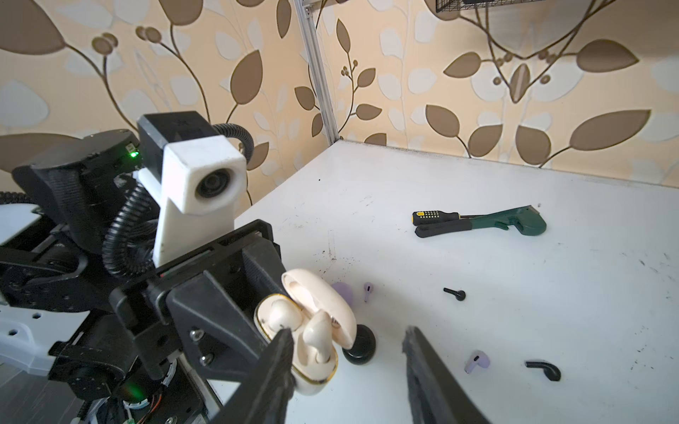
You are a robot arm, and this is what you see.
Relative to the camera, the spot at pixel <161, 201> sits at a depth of 12.6 cm.
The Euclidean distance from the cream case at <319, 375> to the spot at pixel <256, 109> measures 73.4 cm.
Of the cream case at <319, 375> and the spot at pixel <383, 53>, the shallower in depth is the cream case at <319, 375>.
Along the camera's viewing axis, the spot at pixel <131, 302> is 13.4 cm out.
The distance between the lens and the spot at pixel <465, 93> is 60.5 cm.
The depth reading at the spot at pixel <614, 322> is 31.0 cm.
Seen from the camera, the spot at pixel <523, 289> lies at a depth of 36.5 cm.
